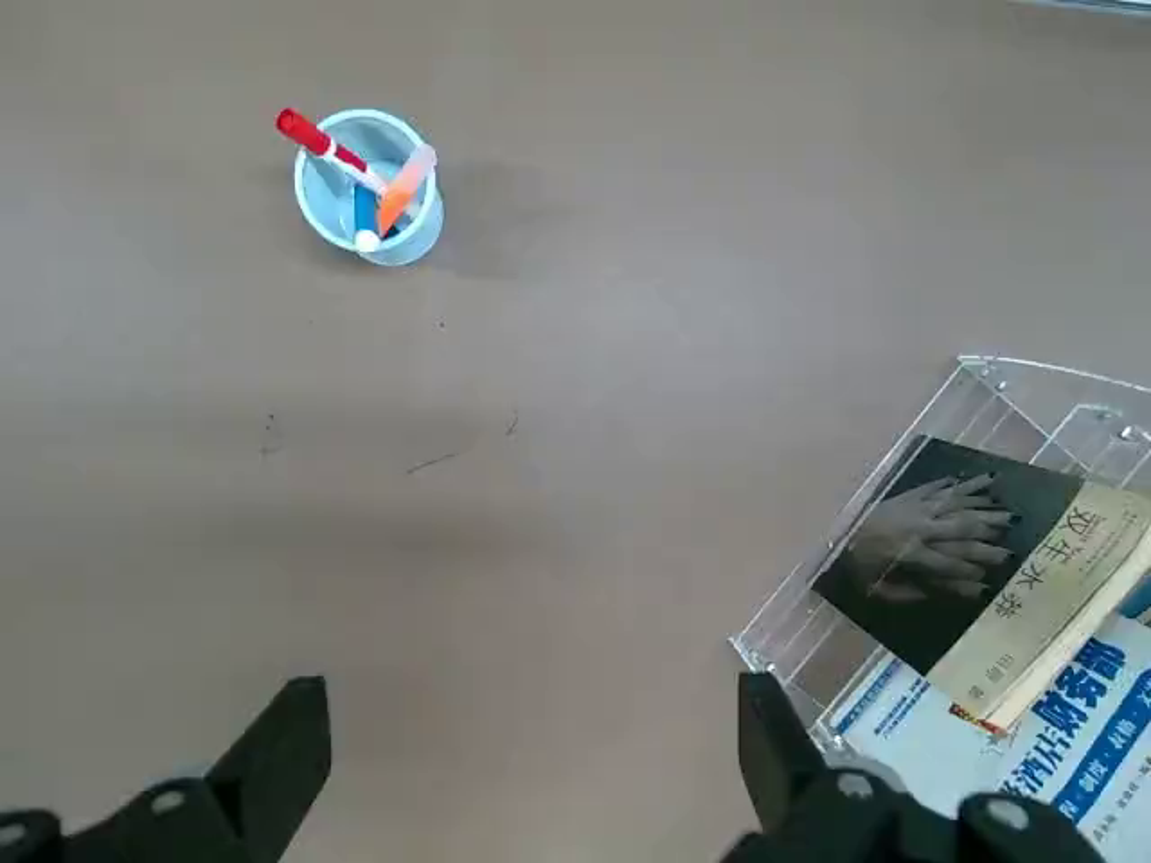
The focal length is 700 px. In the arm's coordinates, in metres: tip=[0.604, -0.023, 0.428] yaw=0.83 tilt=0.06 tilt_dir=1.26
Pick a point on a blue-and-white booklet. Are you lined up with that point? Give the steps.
Blue-and-white booklet: pixel (1061, 721)
Spot straight below the gripper: (540, 456)
Error right in the picture: about 0.298 m
Error up in the picture: about -0.136 m
Picture right, in the arm's axes = (cos(yaw), sin(yaw)) = (cos(0.83), sin(0.83)) = (0.675, 0.738)
Picture up, in the arm's axes = (-sin(yaw), cos(yaw)) = (-0.738, 0.675)
Move = error right * picture right + error up * picture up = 0.298 * (0.675, 0.738) + (-0.136) * (-0.738, 0.675) = (0.302, 0.128) m
Goal = tip + move = (0.604, -0.023) + (0.302, 0.128) = (0.906, 0.105) m
Distance to move = sqrt(0.302^2 + 0.128^2) = 0.328 m
Lined up (within 0.02 m)? 0.328 >= 0.02, so no
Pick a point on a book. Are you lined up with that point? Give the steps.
Book: pixel (939, 542)
Spot straight below the gripper: (540, 456)
Error right in the picture: about 0.288 m
Error up in the picture: about -0.057 m
Picture right, in the arm's axes = (cos(yaw), sin(yaw)) = (cos(0.83), sin(0.83)) = (0.675, 0.738)
Picture up, in the arm's axes = (-sin(yaw), cos(yaw)) = (-0.738, 0.675)
Move = error right * picture right + error up * picture up = 0.288 * (0.675, 0.738) + (-0.057) * (-0.738, 0.675) = (0.236, 0.174) m
Goal = tip + move = (0.604, -0.023) + (0.236, 0.174) = (0.840, 0.151) m
Distance to move = sqrt(0.236^2 + 0.174^2) = 0.293 m
Lined up (within 0.02 m)? 0.293 >= 0.02, so no
